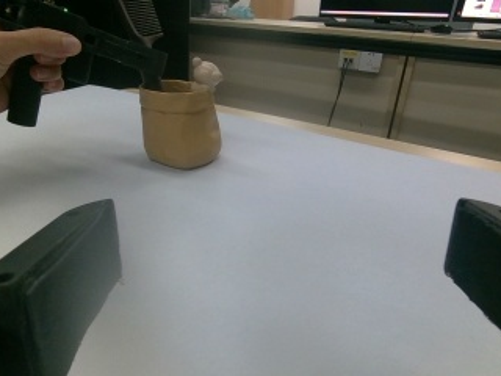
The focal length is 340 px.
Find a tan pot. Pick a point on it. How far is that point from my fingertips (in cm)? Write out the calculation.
Where the fingertips would meet: pixel (278, 207), depth ~ 11.2 cm
Tan pot: pixel (179, 116), depth ~ 33.0 cm
Forward = object depth - fingertip depth = 33.0 - 11.2 = 21.8 cm
Right of the fingertips ~ -7.9 cm
Down from the fingertips ~ -7.5 cm
Straight-line distance = sqrt(forward**2 + right**2 + down**2) = sqrt(21.8**2 + (-7.9)**2 + (-7.5)**2) = 24.4 cm
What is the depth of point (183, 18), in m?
1.408
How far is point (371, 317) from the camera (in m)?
0.197
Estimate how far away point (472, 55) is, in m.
1.207
